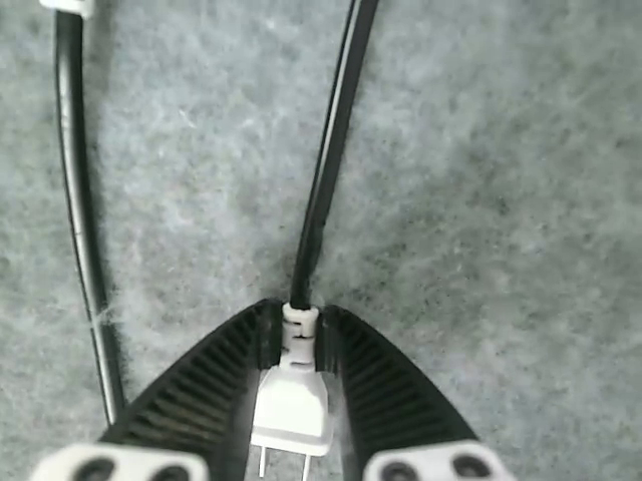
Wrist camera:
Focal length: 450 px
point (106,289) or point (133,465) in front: point (133,465)
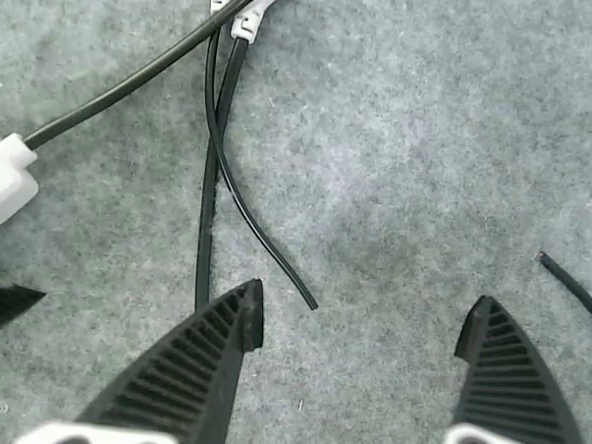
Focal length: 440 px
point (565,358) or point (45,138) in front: point (45,138)
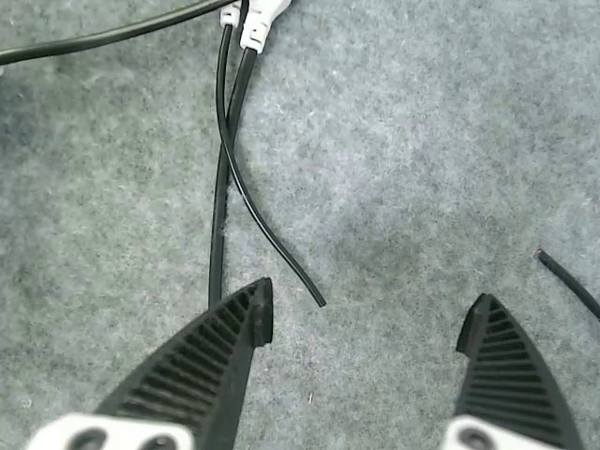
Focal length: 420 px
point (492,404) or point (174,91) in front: point (492,404)
